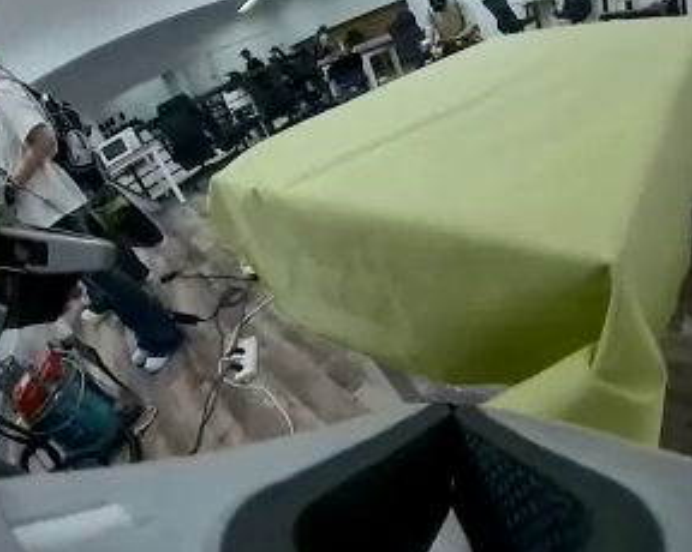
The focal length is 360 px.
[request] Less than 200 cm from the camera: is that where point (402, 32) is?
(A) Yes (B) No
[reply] (B)
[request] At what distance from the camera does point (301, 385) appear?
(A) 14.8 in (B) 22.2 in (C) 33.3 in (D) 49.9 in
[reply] (D)
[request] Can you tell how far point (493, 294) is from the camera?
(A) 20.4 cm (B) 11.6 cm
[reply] (A)
